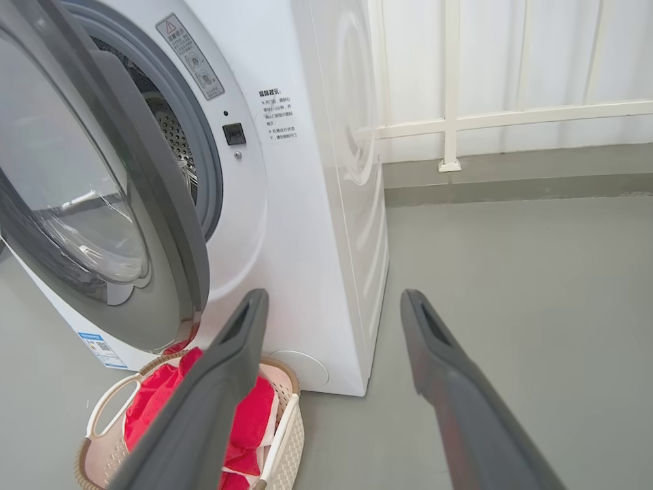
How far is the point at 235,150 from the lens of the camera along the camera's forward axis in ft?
1.348

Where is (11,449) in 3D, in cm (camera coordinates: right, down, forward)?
(-67.8, 43.8, 64.9)

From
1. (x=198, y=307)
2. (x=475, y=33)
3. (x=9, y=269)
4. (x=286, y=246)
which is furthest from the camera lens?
(x=9, y=269)

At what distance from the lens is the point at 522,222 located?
1.059 metres

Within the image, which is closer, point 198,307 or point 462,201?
point 198,307

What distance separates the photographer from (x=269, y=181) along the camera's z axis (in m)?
0.398

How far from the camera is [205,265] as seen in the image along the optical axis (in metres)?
0.313

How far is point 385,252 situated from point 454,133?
645 millimetres

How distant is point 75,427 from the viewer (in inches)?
26.45

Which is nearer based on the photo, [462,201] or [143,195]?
[143,195]

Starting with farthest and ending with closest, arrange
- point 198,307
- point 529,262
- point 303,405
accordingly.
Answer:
point 529,262 → point 303,405 → point 198,307

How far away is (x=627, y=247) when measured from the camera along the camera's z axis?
863 millimetres

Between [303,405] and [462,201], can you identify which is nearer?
[303,405]

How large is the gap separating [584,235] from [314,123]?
94.7cm

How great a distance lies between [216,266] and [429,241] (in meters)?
0.734

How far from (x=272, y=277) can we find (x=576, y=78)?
128.9cm

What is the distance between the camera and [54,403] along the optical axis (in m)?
0.743

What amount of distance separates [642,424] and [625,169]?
0.928 m

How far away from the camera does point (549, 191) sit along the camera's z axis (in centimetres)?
114.3

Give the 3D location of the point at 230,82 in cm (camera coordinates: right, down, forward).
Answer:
(-10.2, -17.2, 36.4)

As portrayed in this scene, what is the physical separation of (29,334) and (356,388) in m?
1.090

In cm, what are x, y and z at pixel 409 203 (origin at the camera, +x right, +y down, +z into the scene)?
(31.2, -15.9, 129.4)

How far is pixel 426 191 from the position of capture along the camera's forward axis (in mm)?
1254
